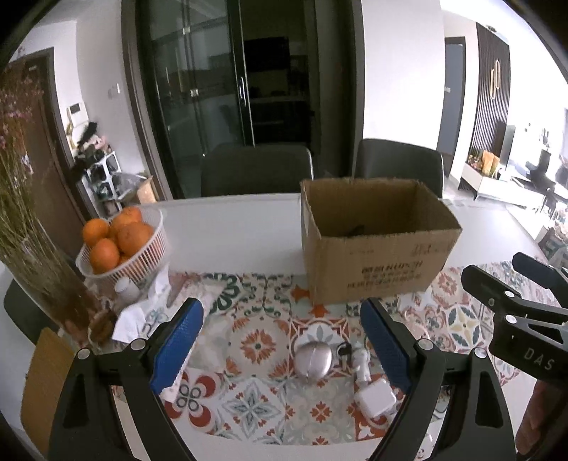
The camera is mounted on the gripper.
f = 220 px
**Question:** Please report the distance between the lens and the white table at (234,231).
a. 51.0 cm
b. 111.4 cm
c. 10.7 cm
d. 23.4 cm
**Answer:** a

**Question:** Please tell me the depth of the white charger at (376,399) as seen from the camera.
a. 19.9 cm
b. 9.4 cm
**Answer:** a

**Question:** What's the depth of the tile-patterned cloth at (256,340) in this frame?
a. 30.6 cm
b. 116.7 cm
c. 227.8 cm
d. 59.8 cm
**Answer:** a

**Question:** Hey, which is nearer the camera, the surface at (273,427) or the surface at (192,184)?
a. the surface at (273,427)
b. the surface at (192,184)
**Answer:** a

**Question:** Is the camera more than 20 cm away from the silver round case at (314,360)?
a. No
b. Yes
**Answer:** b

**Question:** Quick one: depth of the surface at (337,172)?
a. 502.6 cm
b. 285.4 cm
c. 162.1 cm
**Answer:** c

